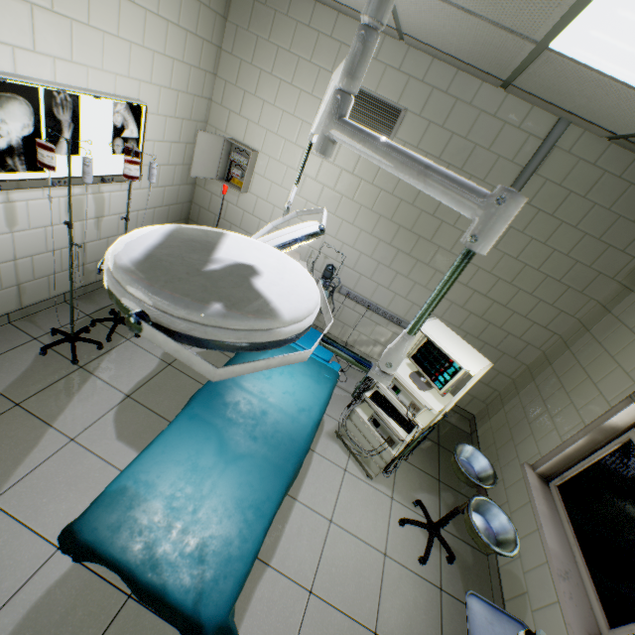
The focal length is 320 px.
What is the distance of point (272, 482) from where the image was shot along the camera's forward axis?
1.73m

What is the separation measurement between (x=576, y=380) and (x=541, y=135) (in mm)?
2318

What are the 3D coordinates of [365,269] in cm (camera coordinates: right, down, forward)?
(61, -61, 399)

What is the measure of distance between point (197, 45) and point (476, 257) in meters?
3.61

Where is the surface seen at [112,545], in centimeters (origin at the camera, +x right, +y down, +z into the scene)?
(-82, 92, 128)

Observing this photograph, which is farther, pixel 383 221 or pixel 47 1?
pixel 383 221

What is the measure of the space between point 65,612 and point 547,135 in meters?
4.86

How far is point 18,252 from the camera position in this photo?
2.61 m

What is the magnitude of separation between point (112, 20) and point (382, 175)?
8.49ft

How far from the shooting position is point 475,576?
2.71 m

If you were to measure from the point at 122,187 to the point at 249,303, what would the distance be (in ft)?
10.8

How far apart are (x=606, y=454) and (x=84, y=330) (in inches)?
181

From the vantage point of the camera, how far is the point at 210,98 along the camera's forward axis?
368cm

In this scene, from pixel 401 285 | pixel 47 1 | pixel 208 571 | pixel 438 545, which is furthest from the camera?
pixel 401 285

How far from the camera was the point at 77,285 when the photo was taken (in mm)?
3326

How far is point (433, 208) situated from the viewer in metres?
3.46

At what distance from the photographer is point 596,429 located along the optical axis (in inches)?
101

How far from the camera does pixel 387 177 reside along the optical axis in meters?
3.47

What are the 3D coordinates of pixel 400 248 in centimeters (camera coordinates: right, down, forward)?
(98, -81, 375)

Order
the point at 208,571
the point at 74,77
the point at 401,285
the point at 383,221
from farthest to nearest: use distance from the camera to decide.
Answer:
the point at 401,285
the point at 383,221
the point at 74,77
the point at 208,571

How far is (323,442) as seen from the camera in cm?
317

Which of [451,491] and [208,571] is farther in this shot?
[451,491]
